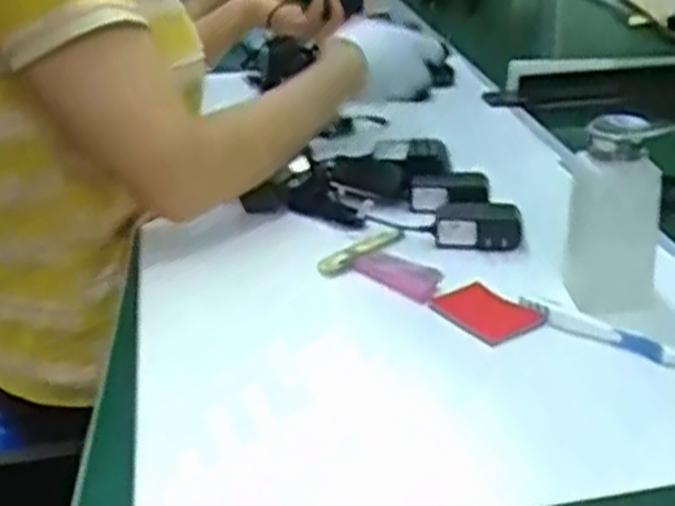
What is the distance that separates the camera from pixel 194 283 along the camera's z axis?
764mm

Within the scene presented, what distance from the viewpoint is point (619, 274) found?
64.1cm

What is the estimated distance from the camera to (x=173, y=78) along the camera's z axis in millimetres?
862

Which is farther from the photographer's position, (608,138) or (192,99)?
(192,99)

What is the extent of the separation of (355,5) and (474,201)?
352 mm

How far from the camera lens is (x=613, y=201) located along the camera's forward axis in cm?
61.7

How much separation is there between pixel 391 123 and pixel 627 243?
0.48 m

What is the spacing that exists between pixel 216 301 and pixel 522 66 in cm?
58.9

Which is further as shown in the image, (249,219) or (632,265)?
(249,219)

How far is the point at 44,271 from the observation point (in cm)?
83.4

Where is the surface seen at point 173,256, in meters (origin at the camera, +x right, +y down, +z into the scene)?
(-0.139, 0.003, 0.762)

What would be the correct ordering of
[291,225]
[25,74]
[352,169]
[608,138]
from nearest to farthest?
[608,138] → [25,74] → [291,225] → [352,169]

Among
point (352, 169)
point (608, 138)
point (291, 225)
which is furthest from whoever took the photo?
point (352, 169)

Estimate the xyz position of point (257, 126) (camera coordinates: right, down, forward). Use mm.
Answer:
(-75, -119, 847)

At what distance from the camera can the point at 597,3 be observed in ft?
8.22

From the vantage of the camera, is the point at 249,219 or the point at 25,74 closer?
the point at 25,74

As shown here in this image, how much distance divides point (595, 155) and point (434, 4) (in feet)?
4.84

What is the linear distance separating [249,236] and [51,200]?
0.19 meters

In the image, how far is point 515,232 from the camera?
74.2 cm

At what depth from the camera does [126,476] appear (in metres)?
0.47

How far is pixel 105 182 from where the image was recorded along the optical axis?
2.660 ft

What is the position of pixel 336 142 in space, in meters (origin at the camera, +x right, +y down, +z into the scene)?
(-0.001, -0.126, 1.020)

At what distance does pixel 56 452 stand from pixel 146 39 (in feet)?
1.14
